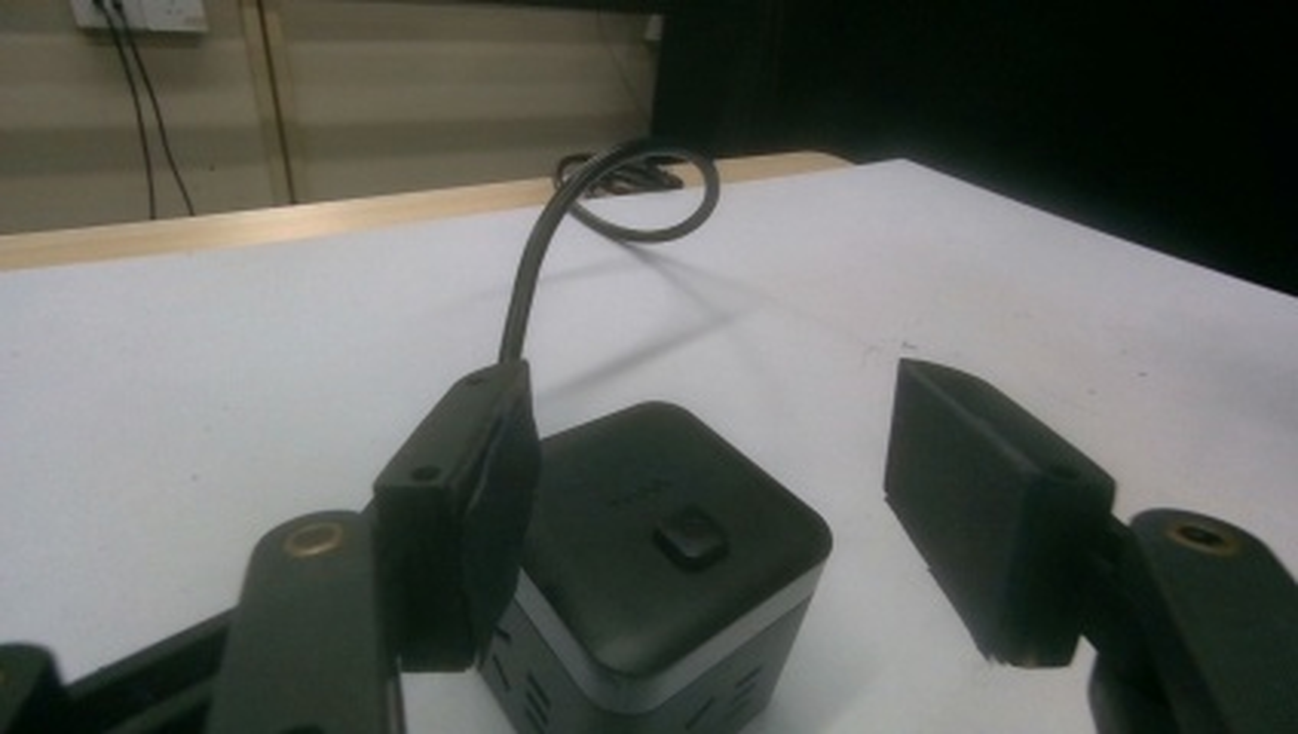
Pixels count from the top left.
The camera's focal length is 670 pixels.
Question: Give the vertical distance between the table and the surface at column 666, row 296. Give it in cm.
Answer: It's 0.0 centimeters up.

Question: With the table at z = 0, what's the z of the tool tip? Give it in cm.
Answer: I'd estimate 9.0 centimeters.

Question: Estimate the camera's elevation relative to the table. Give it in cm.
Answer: The camera is at 15.7 centimeters.

